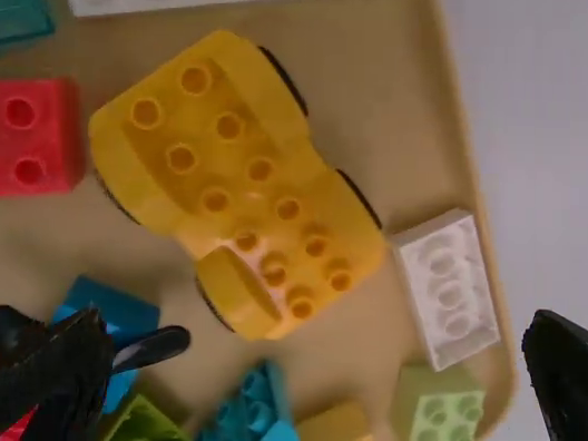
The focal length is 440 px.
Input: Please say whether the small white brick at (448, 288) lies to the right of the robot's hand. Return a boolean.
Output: True
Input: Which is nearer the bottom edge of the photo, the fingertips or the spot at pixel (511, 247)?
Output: The fingertips
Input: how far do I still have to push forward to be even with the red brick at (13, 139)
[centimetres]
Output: Around 4.0 cm
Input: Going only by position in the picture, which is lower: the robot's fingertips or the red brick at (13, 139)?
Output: The robot's fingertips
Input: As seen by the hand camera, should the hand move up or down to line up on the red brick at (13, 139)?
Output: Up
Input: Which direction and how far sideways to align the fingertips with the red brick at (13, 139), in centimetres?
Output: Left: 8.2 cm
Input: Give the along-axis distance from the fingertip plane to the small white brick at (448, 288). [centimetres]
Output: Around 7.0 cm
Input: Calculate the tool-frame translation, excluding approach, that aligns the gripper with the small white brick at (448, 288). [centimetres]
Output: Right: 5.5 cm / down: 4.7 cm
